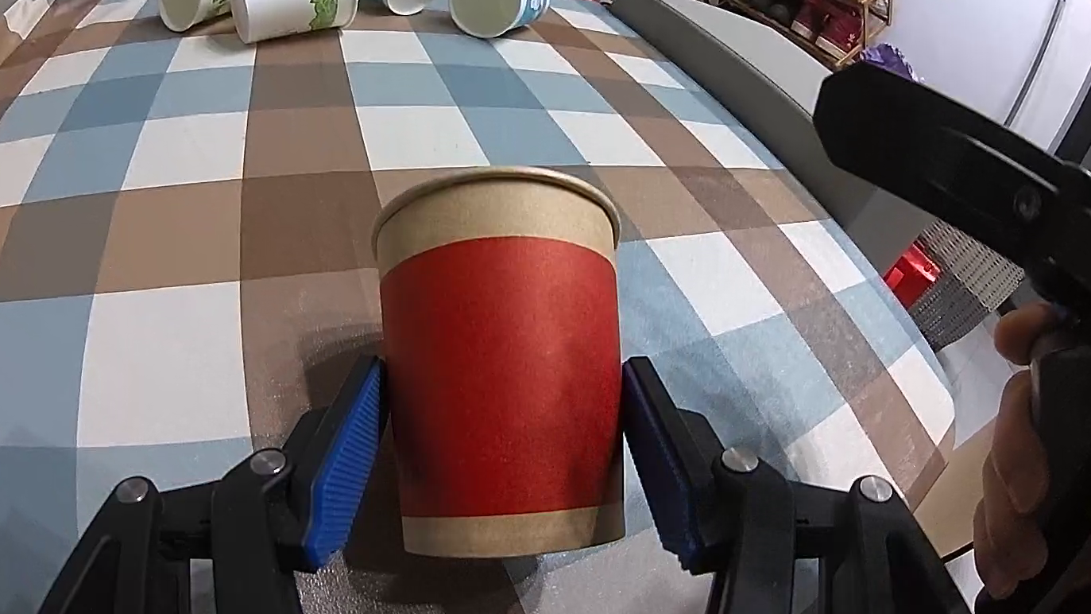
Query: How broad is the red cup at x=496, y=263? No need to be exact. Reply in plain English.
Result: To grasp the red cup at x=496, y=263, the gripper must open about 54 millimetres.
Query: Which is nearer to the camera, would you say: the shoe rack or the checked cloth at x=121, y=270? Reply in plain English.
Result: For the shoe rack versus the checked cloth at x=121, y=270, closer to the camera is the checked cloth.
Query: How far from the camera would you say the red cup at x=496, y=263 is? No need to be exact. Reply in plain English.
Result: The red cup at x=496, y=263 is at a depth of 103 millimetres.
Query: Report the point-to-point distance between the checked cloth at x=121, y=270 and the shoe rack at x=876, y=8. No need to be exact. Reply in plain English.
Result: As the crow flies, the checked cloth at x=121, y=270 to the shoe rack at x=876, y=8 is 1647 millimetres.
